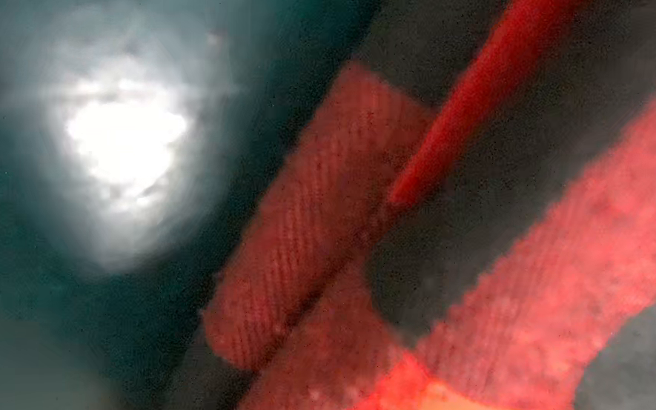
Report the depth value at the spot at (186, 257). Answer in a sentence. That's 6.6 cm.
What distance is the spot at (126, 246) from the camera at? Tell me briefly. 5.8 cm, roughly.
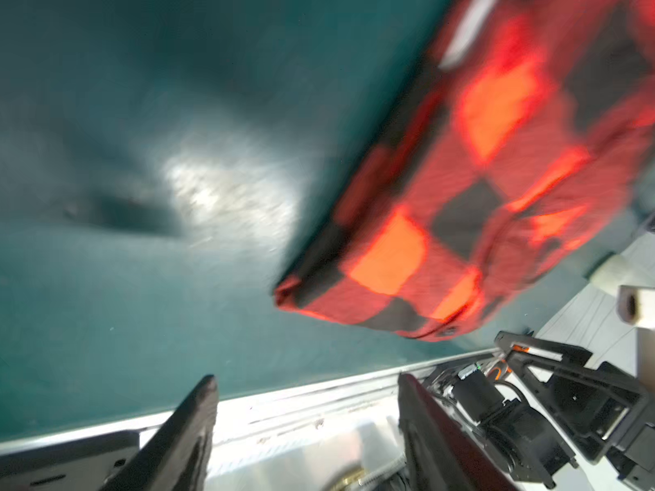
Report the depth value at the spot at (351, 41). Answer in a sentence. That's 9.5 cm.
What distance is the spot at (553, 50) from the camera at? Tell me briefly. 12.1 cm, roughly.
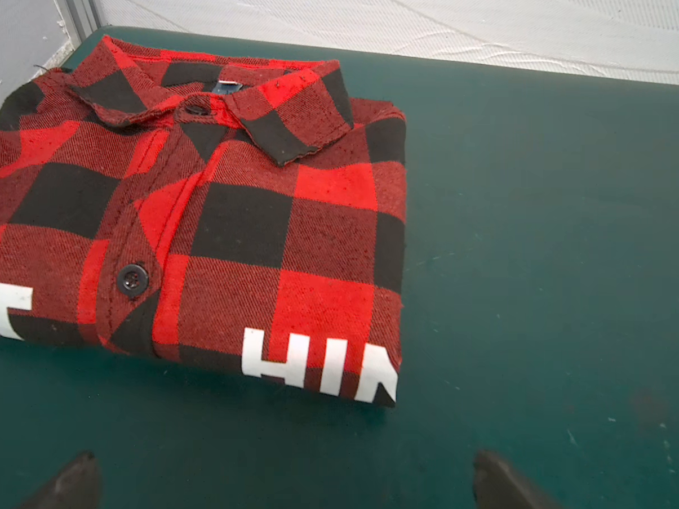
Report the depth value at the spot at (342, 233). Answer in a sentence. That's 16.3 cm.
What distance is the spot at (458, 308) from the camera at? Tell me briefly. 20.6 cm, roughly.
